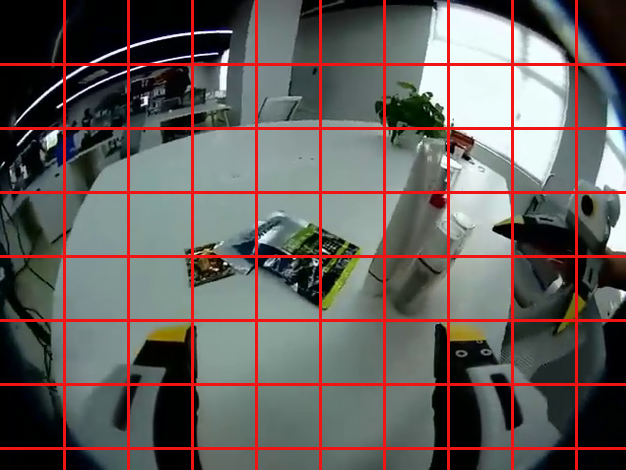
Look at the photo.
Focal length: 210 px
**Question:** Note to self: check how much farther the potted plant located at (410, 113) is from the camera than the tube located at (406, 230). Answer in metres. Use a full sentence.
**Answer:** The extra depth of the potted plant located at (410, 113) over the tube located at (406, 230) is 0.570 metres.

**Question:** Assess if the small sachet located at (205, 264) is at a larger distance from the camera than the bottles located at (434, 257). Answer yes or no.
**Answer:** Yes.

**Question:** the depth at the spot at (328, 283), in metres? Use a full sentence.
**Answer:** The spot at (328, 283) sits 0.247 metres from the camera.

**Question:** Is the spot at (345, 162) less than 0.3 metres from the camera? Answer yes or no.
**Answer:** No.

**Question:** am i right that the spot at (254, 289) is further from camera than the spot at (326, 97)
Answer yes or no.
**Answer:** No.

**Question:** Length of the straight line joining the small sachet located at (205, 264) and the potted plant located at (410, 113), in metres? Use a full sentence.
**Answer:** In the real scene, the small sachet located at (205, 264) and the potted plant located at (410, 113) are separated by 0.956 metres, point to point.

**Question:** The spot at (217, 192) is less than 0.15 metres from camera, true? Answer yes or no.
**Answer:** No.

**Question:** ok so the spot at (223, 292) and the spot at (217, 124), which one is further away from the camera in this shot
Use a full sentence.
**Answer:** Between the spot at (223, 292) and the spot at (217, 124), the greater distance from the camera belongs to the spot at (217, 124).

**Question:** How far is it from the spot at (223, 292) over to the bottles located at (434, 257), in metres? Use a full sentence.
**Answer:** The distance from the spot at (223, 292) to the bottles located at (434, 257) is 0.230 metres.

